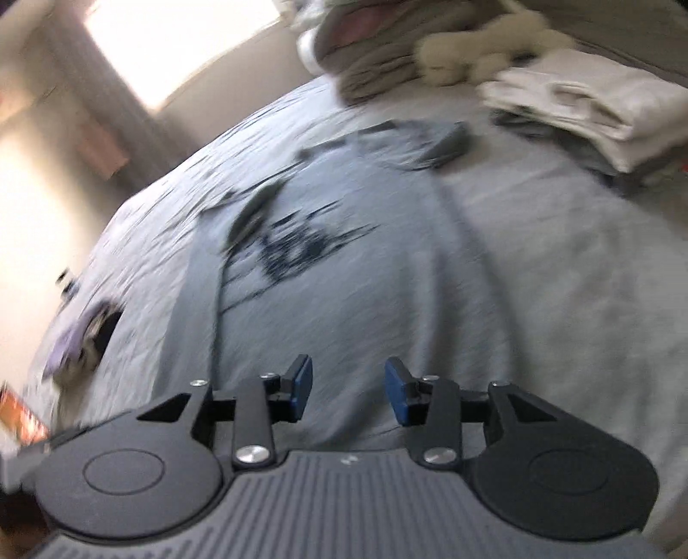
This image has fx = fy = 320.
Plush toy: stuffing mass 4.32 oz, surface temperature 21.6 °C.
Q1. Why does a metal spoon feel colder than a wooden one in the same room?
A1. Metal conducts heat away from your hand faster than wood does.

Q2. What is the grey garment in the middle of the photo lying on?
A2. It is spread out on a bed covered with a pale sheet.

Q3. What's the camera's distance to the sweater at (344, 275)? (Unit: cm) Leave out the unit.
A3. 28.0

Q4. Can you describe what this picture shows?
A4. An open gripper faces a grey garment with a dark design laid out on a bed, with folded fabrics and a plush toy towards the back and a bright window at the upper left.

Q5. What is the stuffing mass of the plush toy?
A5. 4.32 oz

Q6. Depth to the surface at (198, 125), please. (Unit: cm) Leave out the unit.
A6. 221.0

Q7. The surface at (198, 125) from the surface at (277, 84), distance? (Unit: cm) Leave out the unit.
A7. 74.6

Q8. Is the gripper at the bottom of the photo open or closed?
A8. It is open.

